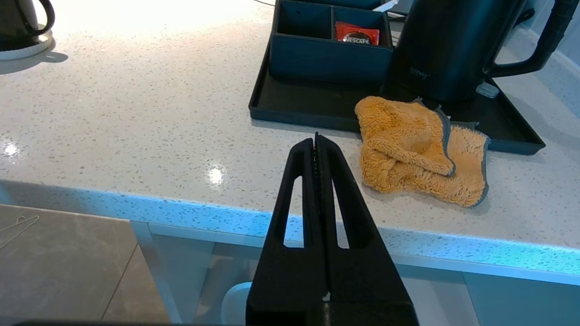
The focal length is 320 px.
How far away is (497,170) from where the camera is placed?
332mm

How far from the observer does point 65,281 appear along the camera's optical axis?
3.400 feet

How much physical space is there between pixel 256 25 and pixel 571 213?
0.517 meters

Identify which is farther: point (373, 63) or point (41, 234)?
point (41, 234)

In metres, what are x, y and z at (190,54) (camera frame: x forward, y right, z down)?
(0.454, -0.148, -0.161)

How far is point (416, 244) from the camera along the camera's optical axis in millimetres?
272

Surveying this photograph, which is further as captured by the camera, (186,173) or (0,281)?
(0,281)

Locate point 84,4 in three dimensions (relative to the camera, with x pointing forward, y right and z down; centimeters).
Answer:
(56.9, -38.8, -29.8)

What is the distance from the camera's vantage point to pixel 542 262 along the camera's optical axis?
27.9cm

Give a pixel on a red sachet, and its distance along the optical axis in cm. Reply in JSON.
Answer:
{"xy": [356, 33], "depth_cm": 44.4}

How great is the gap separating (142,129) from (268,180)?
5.90 inches

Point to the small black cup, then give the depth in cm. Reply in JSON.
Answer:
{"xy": [3, 16], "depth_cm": 37.5}

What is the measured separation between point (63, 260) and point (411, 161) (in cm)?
126.9

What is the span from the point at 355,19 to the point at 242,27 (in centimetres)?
20.7

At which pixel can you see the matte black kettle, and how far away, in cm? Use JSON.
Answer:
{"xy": [444, 41], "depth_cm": 38.4}

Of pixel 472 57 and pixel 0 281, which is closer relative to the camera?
pixel 472 57

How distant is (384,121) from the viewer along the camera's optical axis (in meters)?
0.315

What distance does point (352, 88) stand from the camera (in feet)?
1.387

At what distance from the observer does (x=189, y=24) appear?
0.537 m

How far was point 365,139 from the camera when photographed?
304 millimetres
